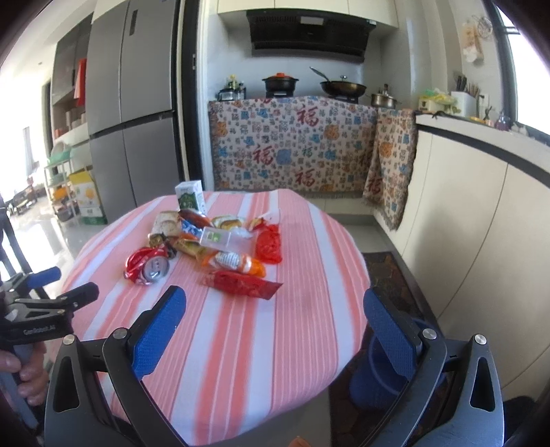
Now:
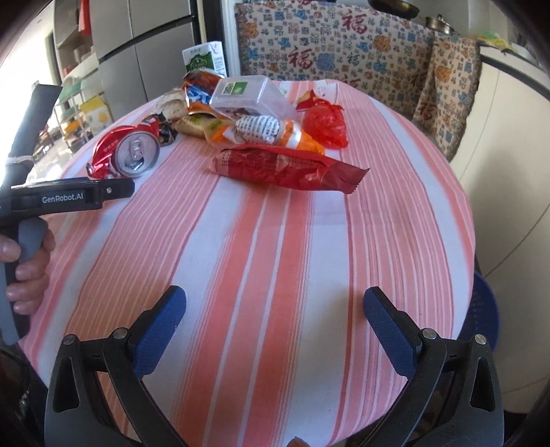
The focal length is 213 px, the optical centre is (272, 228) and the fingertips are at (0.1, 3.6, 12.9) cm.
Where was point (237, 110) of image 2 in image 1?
[216, 249]
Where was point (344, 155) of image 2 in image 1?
[279, 268]
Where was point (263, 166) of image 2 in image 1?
[231, 284]
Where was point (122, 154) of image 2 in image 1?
[148, 269]
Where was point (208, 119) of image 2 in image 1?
[197, 245]
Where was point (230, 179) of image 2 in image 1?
[214, 289]
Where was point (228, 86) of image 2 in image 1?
[209, 234]
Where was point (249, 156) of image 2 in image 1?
[224, 279]
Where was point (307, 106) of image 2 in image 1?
[260, 228]
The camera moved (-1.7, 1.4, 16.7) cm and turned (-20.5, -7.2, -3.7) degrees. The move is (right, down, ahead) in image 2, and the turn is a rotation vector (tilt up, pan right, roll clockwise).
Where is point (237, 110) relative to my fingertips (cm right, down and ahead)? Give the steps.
Same point in image 1: (216, 249)
Lens distortion: too large to triangulate
Estimated depth ≈ 16.6 cm
Right of the camera ≈ -3.1 cm
Down from the camera ≈ -10.4 cm
Offset = (right, down, depth) - fingertips = (-3.1, -10.4, 16.6) - (0.1, 3.6, 12.9) = (-3.2, -14.0, 3.7) cm
Would closing now pinch that exact spot? no
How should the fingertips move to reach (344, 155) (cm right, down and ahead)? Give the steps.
Same point in image 1: (279, 268)
Lens distortion: too large to triangulate
Estimated depth ≈ 20.4 cm
Right of the camera ≈ 7.5 cm
Down from the camera ≈ -7.6 cm
Offset = (right, down, depth) - fingertips = (7.5, -7.6, 20.4) - (0.1, 3.6, 12.9) = (7.4, -11.2, 7.5) cm
Would closing now pinch that exact spot? no
